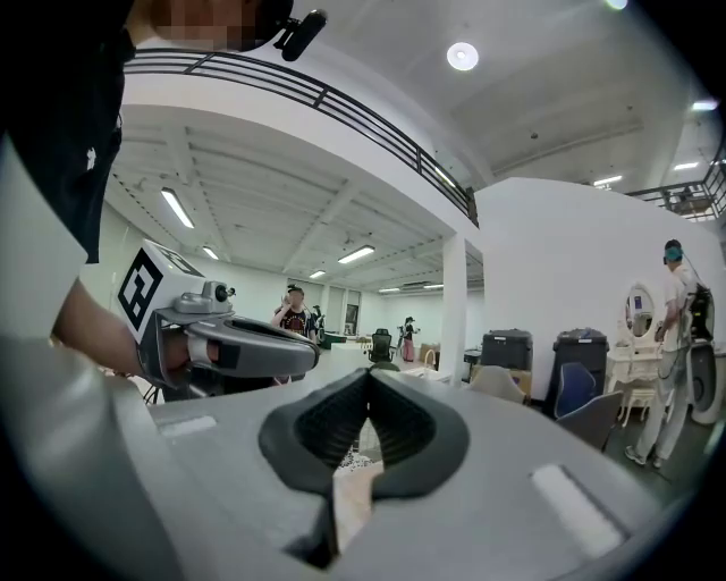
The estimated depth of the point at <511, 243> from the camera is 2.2 metres.
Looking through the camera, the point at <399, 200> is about 1.7 metres away.
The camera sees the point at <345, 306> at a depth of 5.7 metres.
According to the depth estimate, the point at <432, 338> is 5.5 metres from the camera.
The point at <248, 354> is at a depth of 0.1 metres.
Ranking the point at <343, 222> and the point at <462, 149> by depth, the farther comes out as the point at <462, 149>.
